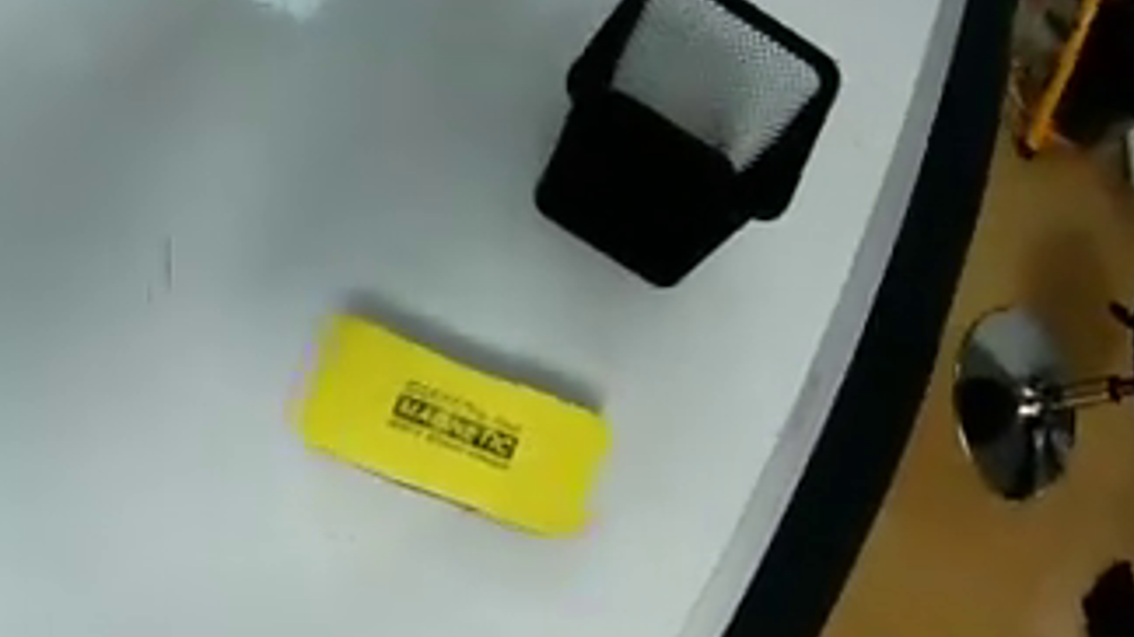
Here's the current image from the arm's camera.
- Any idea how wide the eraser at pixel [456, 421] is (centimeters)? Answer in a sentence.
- The width across the eraser at pixel [456, 421] works out to 4.7 cm.
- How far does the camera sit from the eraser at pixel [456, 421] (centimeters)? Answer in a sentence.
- In this image, the depth of the eraser at pixel [456, 421] is roughly 26.1 cm.
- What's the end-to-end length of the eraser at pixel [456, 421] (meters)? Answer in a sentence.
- The overall length of the eraser at pixel [456, 421] works out to 0.111 m.
